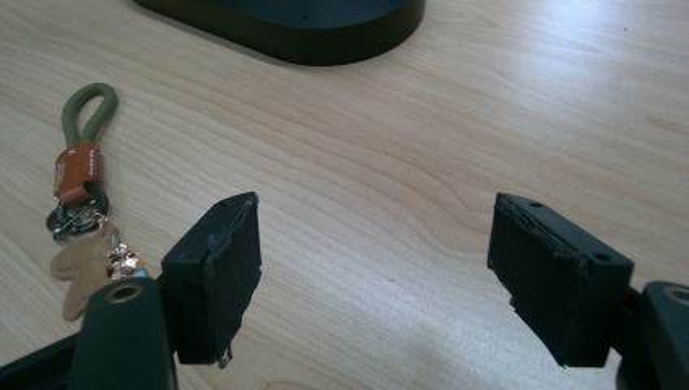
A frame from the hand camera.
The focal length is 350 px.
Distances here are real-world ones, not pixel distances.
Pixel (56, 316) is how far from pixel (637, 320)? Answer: 22.3 cm
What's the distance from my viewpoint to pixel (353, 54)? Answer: 24.4 cm
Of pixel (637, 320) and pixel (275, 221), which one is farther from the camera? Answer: Pixel (275, 221)
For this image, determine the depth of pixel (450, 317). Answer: 15.8 cm
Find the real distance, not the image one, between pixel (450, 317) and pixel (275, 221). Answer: 9.8 cm
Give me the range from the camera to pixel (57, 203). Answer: 20.4 cm
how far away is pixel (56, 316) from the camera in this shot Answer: 17.0 cm
